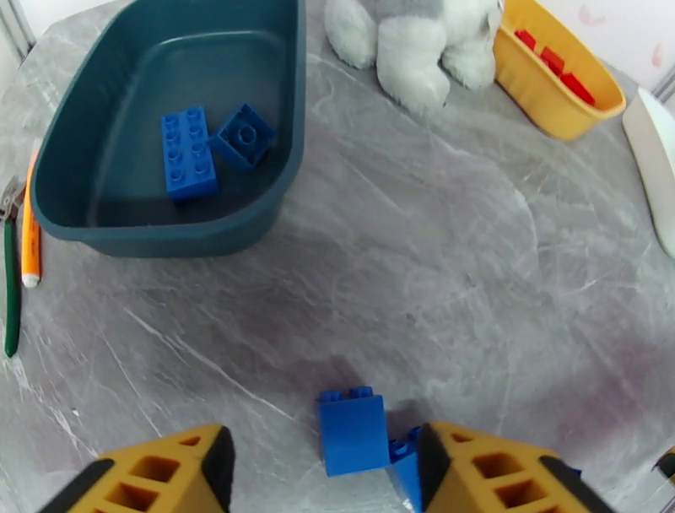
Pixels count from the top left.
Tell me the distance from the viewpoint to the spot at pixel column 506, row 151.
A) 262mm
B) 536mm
A
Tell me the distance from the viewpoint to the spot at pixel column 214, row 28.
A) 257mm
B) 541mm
A
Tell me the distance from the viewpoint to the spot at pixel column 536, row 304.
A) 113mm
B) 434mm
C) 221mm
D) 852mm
C
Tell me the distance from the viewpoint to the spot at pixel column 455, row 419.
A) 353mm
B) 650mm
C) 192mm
C
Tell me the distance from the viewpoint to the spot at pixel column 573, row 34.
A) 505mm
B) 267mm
B
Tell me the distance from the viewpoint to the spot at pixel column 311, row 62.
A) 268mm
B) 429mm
A
